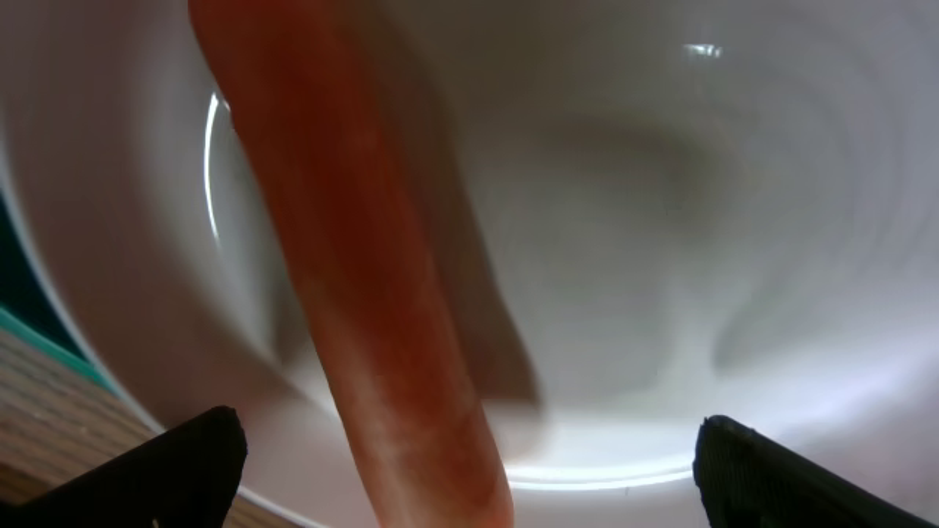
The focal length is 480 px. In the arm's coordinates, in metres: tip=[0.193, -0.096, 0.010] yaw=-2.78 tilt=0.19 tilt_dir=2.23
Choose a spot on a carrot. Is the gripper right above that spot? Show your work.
Carrot: pixel (288, 63)
Spot straight below the gripper: (466, 433)
Error right in the image ≈ -0.025 m
Error up in the image ≈ 0.066 m
Image right, in the arm's axes = (cos(yaw), sin(yaw)) = (cos(-2.78), sin(-2.78)) = (-0.935, -0.354)
Image up, in the arm's axes = (-sin(yaw), cos(yaw)) = (0.354, -0.935)
Move = error right × image right + error up × image up = -0.025 × (-0.935, -0.354) + 0.066 × (0.354, -0.935) = (0.047, -0.053) m
New position = tip + move = (0.193, -0.096) + (0.047, -0.053) = (0.240, -0.149) m
Distance to move = √(0.047² + (-0.053)²) = 0.071 m
Lined up (within 0.02 m)? 0.071 ≥ 0.02, so no
